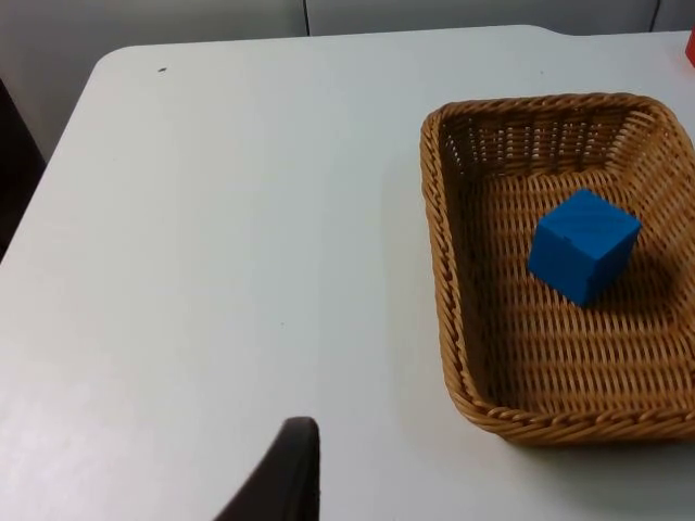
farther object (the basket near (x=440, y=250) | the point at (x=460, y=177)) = point at (x=460, y=177)
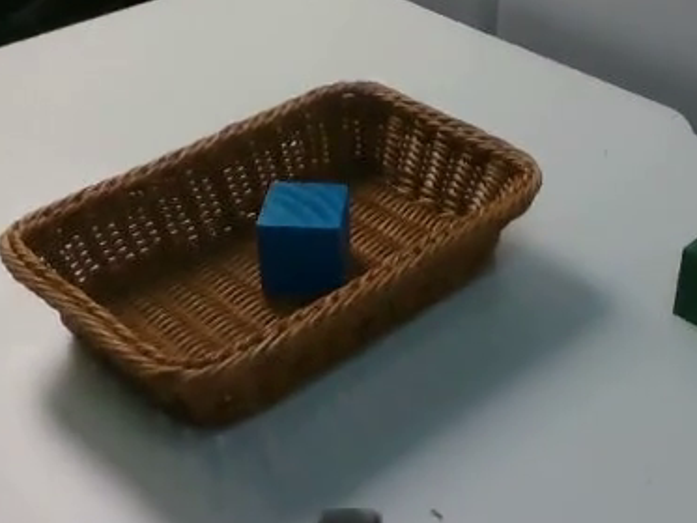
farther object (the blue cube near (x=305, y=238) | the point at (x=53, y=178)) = point at (x=53, y=178)
